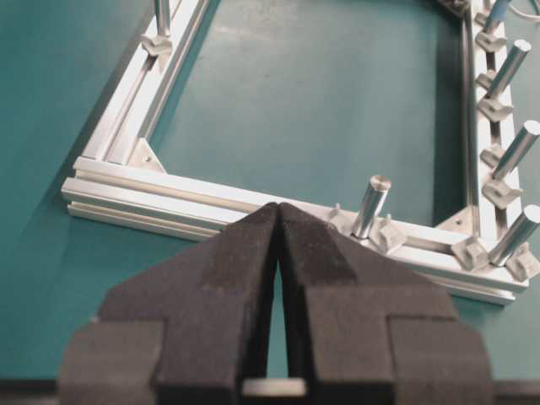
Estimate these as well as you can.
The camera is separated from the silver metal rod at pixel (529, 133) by 13 inches.
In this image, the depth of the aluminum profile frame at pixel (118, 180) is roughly 14 inches.
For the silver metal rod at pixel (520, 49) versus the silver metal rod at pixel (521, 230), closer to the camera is the silver metal rod at pixel (521, 230).
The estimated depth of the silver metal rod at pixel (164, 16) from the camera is 17 inches.
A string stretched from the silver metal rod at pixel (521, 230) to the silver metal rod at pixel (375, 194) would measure 3 inches.
